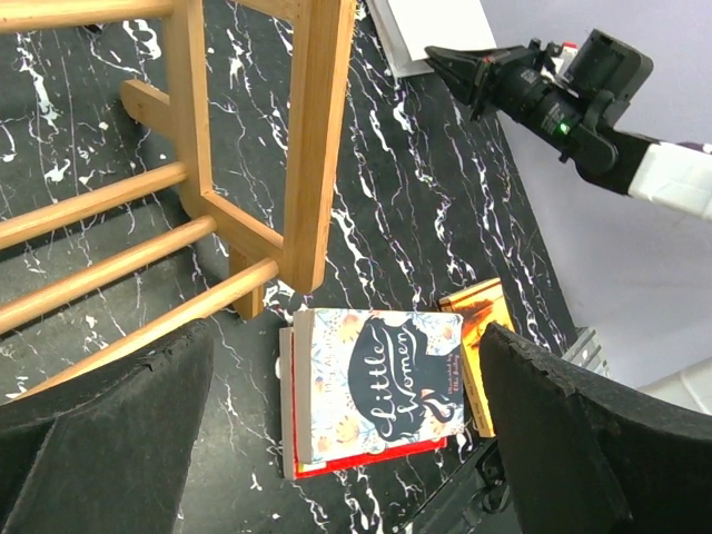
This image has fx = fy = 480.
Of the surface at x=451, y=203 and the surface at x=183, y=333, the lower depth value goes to the surface at x=183, y=333.
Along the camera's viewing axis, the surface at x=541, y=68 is 0.581 m out.
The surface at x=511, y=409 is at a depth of 0.118 m.
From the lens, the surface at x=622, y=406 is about 0.081 m away.
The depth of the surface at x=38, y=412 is 0.076 m.
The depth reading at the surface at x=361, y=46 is 0.594 m.
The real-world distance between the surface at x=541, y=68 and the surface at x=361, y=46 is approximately 0.220 m.
